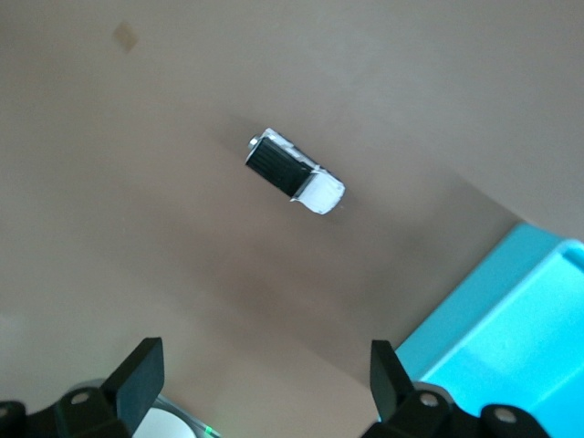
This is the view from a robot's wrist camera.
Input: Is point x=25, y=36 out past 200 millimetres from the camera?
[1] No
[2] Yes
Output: 2
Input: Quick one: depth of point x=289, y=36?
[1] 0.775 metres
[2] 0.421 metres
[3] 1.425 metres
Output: 2
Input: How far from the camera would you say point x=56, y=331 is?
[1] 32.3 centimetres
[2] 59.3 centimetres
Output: 2
